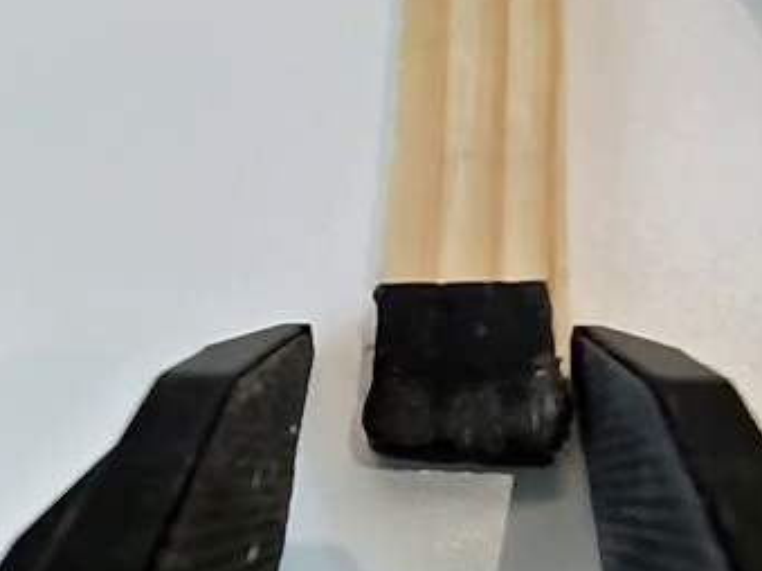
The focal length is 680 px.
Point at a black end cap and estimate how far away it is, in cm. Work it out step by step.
Position in the image: (466, 376)
Edges: (372, 374), (560, 374)
Apparent size = 560 − 372 = 188 px
True size ≈ 2.6 cm
Depth = focal length × true size ÷ apparent size = 680 × 2.6 ÷ 188 = 9.4 cm
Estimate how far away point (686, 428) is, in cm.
6.6
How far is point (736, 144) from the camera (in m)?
0.120
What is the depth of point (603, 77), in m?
0.127
